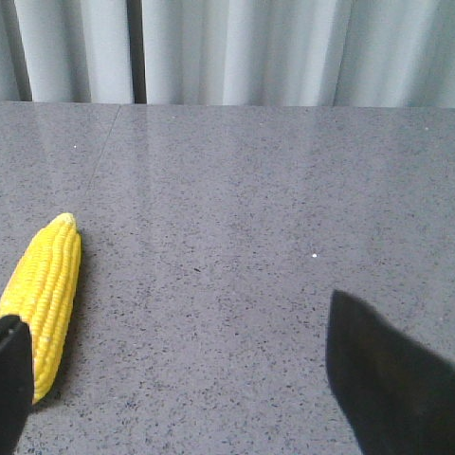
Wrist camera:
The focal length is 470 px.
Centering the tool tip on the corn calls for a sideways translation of 9.6 cm left.
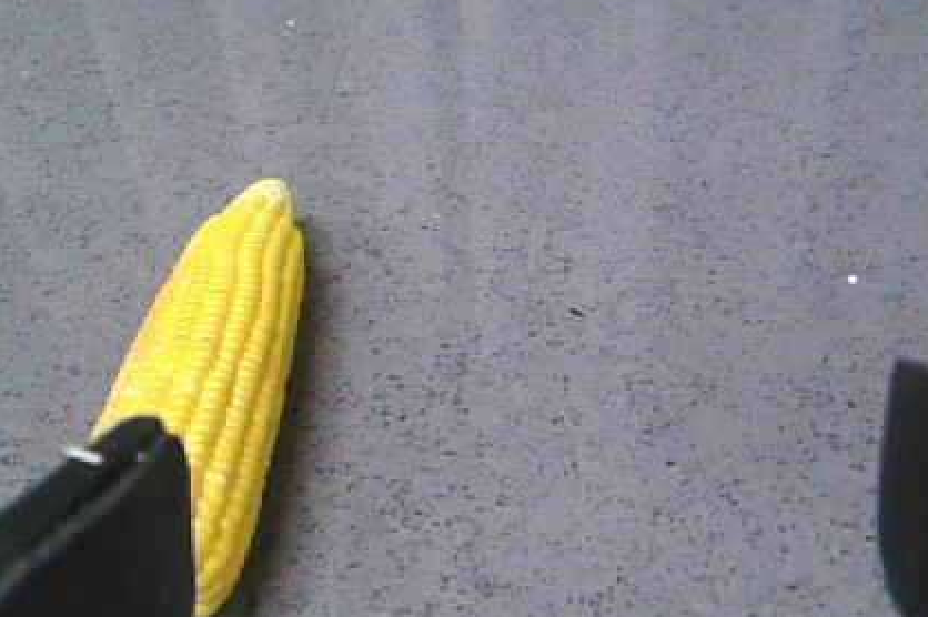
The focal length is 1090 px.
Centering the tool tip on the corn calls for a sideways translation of 9.5 cm left.
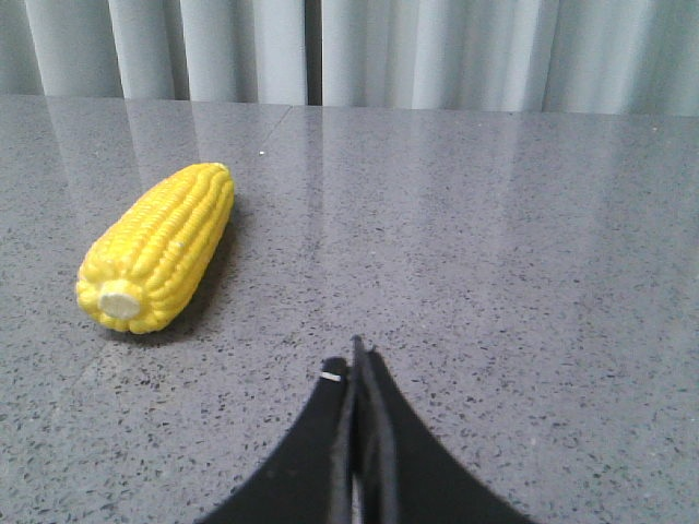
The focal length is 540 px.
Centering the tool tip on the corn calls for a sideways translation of 9.2 cm left.
